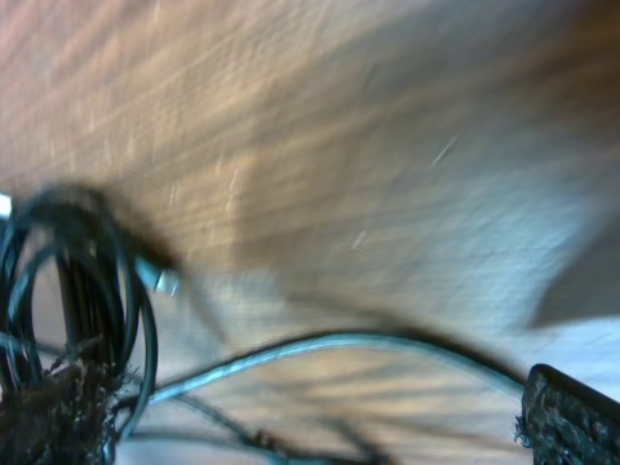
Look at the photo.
So how far away from us is point (611, 21) in this picture?
Options: 65 mm | 99 mm | 150 mm
65 mm
Tell me the distance between the camera and point (439, 103).
Options: 45 mm | 157 mm | 84 mm
84 mm
What's the camera's distance to point (601, 222)?
Options: 160 mm | 42 mm | 82 mm | 21 mm
82 mm
Depth order question: does point (495, 193) come after point (279, 395) going away from the camera?
Options: Yes | No
No
what's the gap in depth from point (461, 89) to point (317, 167)
I need it in mm.
26 mm
Distance between point (611, 21) and point (317, 167) please
Options: 116 mm | 206 mm | 37 mm | 65 mm
65 mm
